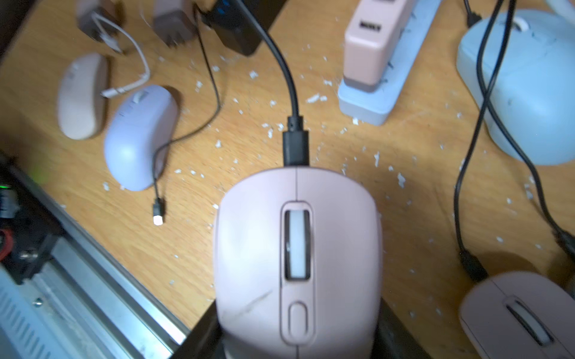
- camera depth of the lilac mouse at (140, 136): 19.9 cm
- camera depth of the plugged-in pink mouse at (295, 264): 6.1 cm
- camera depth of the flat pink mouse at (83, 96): 24.2 cm
